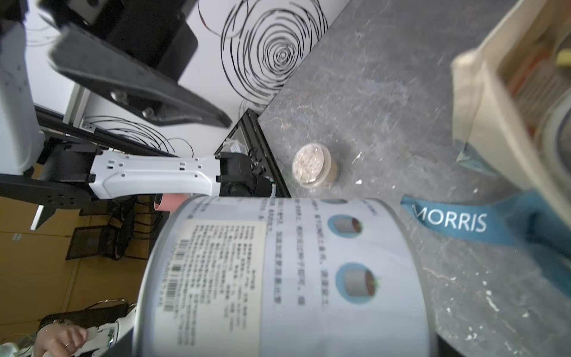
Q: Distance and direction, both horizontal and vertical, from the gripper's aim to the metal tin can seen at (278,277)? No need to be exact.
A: left: 0 centimetres, then up: 4 centimetres
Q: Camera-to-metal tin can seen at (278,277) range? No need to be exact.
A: 6 centimetres
